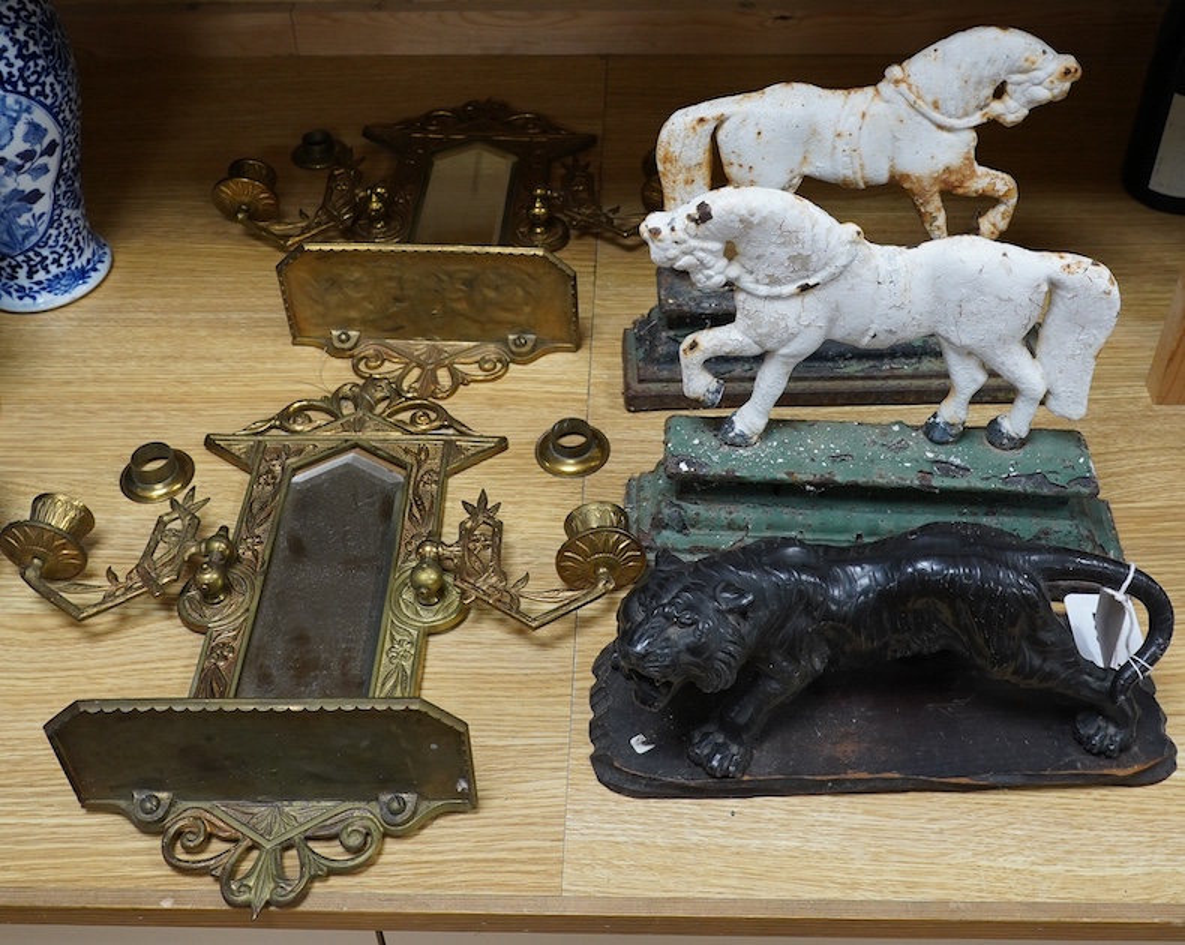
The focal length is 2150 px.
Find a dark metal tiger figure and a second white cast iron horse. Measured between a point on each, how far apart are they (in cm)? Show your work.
Dark metal tiger figure: at (873, 621), depth ≈ 129.5 cm
Second white cast iron horse: at (884, 305), depth ≈ 135.0 cm
Difference across the image ≈ 19.5 cm
Depth difference = 135.0 - 129.5 = 5.5 cm
Total distance = sqrt(difference across the image^2 + depth difference^2) = sqrt(19.5^2 + 5.5^2) = 20.3 cm
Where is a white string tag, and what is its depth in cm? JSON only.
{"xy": [1104, 624], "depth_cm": 137.3}
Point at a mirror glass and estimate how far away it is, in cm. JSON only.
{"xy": [326, 581], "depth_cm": 147.4}
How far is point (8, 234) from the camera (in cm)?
165.5
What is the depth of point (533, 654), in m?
1.43
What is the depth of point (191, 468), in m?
1.56
